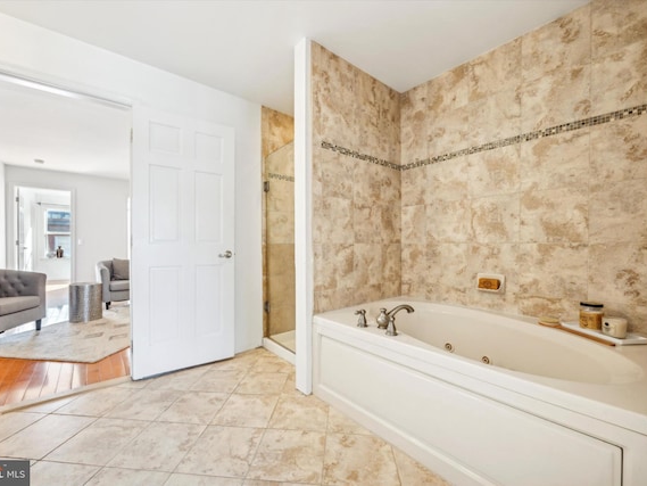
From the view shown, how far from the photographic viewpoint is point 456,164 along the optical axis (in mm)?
2235

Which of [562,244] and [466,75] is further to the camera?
[466,75]

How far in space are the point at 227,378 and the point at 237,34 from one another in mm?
2426

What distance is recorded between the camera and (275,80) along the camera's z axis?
93.6 inches

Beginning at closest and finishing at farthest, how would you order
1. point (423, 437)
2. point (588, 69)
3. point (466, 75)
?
point (423, 437), point (588, 69), point (466, 75)

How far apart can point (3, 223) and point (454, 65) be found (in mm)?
6825

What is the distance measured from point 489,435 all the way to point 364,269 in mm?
1310

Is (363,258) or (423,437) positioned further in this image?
(363,258)

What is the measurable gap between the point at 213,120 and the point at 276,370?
222 centimetres

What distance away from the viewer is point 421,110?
2462 mm

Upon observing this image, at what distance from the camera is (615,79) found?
5.17ft

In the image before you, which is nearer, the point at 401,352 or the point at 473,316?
the point at 401,352

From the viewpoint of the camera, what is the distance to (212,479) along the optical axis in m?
1.19

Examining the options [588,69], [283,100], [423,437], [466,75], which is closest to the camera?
[423,437]

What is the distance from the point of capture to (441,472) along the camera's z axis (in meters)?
1.24

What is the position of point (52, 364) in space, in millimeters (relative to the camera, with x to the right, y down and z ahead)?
(-2246, 1009, 2264)

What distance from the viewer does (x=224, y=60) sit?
211 cm

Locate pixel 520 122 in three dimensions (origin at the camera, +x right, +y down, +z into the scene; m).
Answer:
(1.29, -0.79, 1.91)

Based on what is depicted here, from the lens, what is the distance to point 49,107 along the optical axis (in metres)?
2.78

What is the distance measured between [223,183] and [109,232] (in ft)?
16.1

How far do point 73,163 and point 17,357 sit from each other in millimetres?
3665

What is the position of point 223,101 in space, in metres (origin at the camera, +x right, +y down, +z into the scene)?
(-0.92, -1.28, 2.53)

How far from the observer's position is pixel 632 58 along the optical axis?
1.53m
